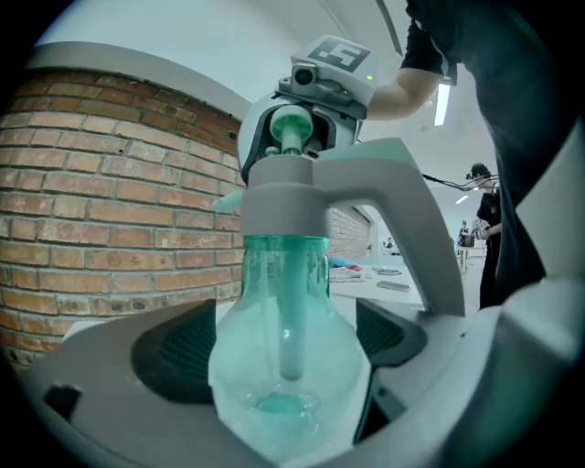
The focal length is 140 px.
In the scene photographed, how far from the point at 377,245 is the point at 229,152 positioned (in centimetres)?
283.2

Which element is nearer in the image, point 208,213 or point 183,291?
point 183,291

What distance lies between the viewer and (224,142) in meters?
0.424

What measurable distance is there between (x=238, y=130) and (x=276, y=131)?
514 mm

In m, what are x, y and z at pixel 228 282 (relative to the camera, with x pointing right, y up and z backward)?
(-0.212, -0.165, -0.427)

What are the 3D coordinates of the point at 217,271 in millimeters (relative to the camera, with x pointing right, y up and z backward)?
(-235, -118, -401)

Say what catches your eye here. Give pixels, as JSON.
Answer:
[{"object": "clear teal spray bottle", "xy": [287, 385]}]

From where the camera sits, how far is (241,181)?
49.0 centimetres

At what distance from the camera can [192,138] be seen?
33.5 centimetres

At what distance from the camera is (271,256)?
0.075 m

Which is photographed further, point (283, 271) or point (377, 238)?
point (377, 238)

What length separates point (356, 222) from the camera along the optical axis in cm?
184.7

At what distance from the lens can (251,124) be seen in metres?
0.121

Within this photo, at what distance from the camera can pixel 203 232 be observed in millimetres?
376

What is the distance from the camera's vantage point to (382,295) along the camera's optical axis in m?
0.454

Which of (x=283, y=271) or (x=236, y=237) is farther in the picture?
(x=236, y=237)

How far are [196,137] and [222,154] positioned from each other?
0.110 m

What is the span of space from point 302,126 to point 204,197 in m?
0.386
